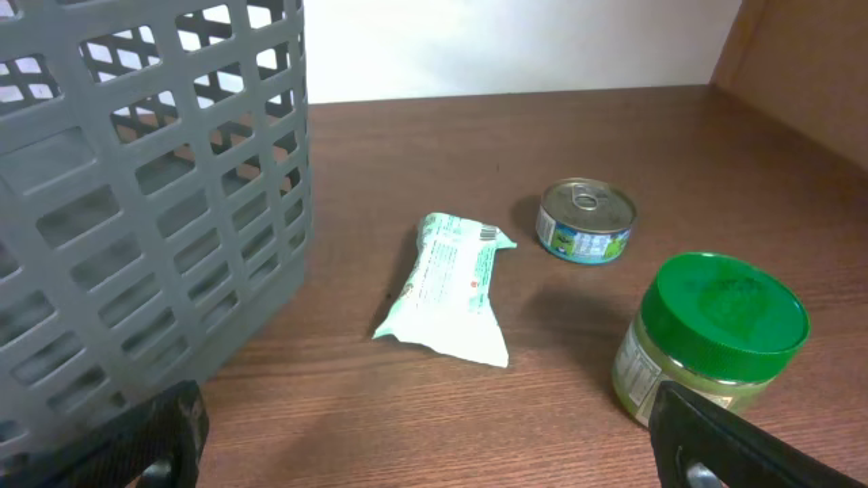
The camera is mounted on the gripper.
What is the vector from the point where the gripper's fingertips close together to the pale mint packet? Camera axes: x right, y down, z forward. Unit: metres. [0.007, 0.012, 0.176]
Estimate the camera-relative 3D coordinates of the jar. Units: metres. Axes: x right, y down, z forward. [0.130, 0.040, 0.196]
